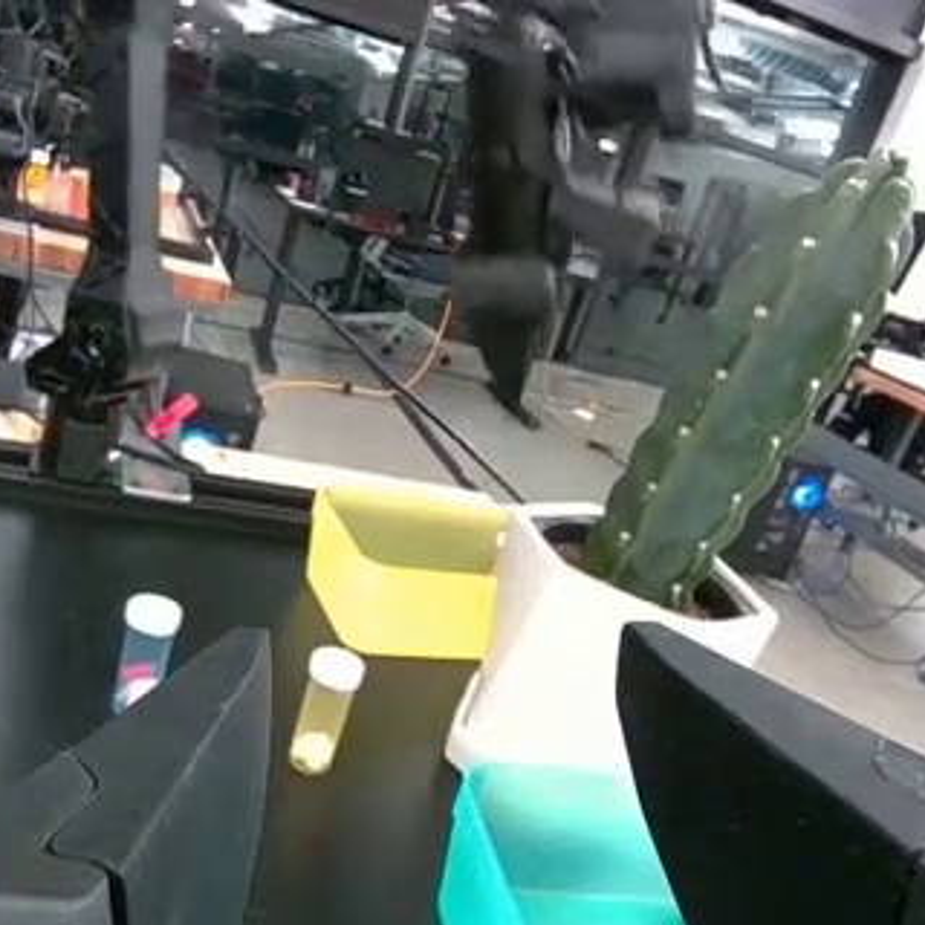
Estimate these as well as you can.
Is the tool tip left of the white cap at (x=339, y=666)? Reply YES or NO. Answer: NO
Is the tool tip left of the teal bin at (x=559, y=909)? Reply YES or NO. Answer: YES
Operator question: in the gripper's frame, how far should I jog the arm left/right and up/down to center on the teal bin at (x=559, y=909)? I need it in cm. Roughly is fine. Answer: 7cm right; 26cm down
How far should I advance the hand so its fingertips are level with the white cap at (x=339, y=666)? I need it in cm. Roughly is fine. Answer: About 31cm
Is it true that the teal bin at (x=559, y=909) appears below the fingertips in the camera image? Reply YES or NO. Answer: YES
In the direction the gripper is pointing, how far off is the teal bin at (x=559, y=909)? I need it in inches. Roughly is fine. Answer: About 10in
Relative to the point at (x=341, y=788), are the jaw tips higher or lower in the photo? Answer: Higher
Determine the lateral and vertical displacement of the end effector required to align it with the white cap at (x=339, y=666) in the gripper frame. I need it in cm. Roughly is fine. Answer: 3cm left; 17cm down
